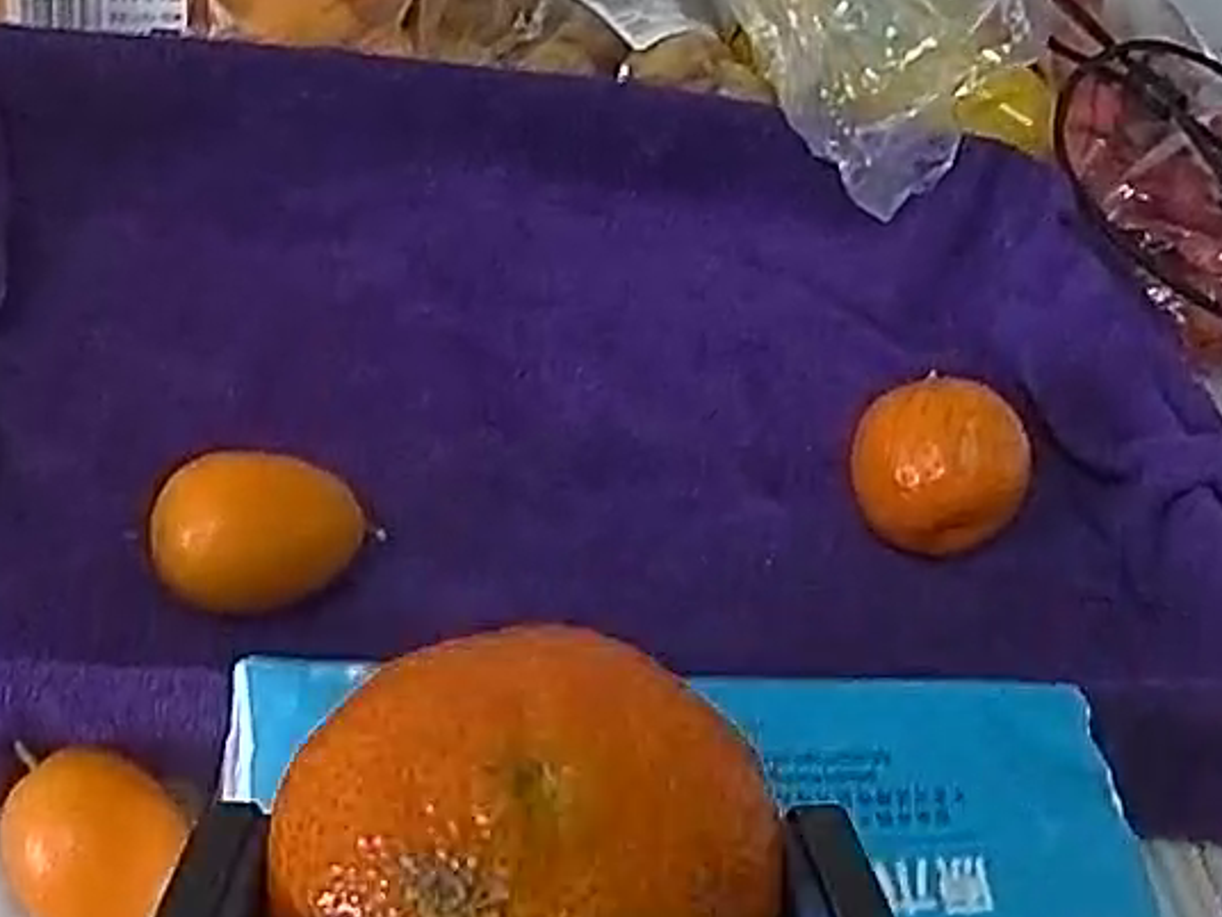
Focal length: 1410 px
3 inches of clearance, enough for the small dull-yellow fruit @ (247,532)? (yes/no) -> yes
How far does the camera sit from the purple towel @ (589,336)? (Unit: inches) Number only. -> 14.3
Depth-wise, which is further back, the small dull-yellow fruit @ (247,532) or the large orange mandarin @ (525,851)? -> small dull-yellow fruit
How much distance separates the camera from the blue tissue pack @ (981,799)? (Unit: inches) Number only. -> 8.6
